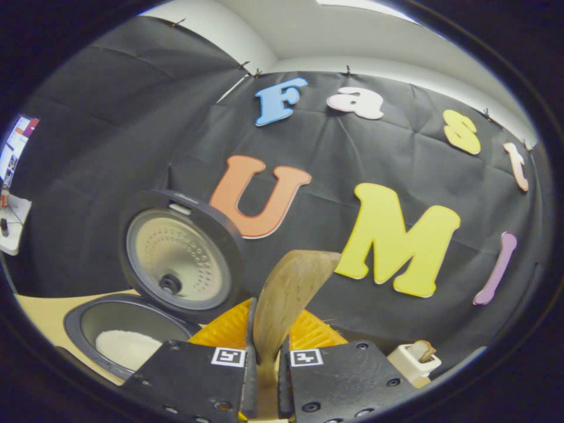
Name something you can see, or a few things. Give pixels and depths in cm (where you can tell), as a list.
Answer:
- wooden spoon [288,294]: 7.8 cm
- chopstick holder [412,359]
- rice cooker [127,329]

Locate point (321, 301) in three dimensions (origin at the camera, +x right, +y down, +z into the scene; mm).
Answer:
(113, 271, 462)

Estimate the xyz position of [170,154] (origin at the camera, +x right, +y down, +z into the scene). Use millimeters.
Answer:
(-486, -306, 731)

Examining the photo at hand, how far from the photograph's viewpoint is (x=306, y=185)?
0.556 m

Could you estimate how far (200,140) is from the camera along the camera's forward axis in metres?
0.703

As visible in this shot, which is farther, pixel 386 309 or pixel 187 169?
pixel 187 169

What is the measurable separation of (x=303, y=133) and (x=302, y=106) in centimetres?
16.8

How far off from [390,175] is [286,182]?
321 mm

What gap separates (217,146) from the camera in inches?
26.37

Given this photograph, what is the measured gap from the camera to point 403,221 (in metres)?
0.464

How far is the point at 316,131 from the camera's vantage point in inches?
23.71

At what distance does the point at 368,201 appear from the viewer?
505 millimetres

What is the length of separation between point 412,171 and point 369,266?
350 millimetres

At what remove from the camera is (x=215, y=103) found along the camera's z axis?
82.5cm

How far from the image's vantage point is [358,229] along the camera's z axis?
49.3 cm

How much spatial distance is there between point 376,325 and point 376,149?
0.592 meters

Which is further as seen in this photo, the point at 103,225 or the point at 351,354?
the point at 103,225

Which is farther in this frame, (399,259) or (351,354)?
(399,259)
